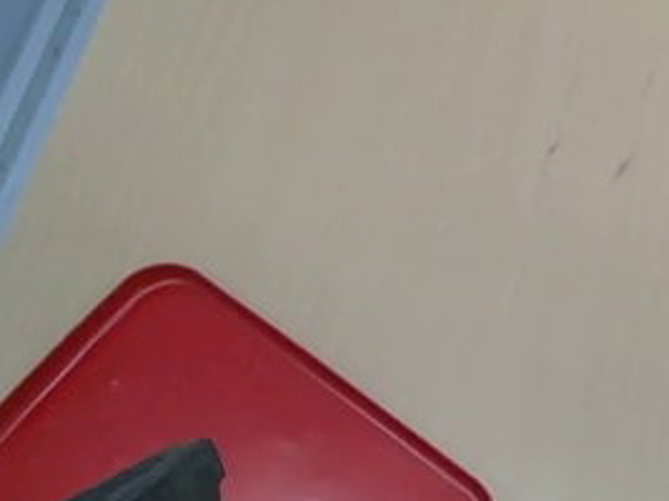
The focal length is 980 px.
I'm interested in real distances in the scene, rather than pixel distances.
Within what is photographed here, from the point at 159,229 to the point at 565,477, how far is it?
204mm

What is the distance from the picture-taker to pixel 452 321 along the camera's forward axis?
41.8 centimetres

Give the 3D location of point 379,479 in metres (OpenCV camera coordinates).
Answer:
(0.018, 0.092, 0.392)

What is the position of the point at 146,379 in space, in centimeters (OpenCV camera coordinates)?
(-7.5, 5.3, 41.7)

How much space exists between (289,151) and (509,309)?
0.402ft

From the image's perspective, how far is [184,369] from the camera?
41.8 centimetres

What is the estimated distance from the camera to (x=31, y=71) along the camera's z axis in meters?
0.51

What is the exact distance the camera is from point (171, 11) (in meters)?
0.49

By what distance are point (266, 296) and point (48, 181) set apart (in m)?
0.11

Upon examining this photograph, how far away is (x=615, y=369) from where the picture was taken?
0.40 meters

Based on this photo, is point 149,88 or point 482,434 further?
point 149,88

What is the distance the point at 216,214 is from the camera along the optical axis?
17.62 inches

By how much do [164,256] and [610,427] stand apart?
0.666 ft

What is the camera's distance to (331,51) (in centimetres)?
47.8

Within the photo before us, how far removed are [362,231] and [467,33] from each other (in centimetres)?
11.5

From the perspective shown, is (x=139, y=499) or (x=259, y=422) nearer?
(x=139, y=499)

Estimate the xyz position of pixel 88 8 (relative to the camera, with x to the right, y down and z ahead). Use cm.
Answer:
(-11.2, -11.3, 50.7)

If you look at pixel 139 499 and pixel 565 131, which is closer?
pixel 139 499

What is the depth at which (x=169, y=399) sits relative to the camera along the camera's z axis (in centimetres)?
41.3

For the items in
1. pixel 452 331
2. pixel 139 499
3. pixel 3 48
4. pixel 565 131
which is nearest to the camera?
pixel 139 499

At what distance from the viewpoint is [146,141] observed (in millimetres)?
465

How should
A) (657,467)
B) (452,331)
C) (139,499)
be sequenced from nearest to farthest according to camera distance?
(139,499) < (657,467) < (452,331)

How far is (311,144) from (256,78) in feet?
0.14
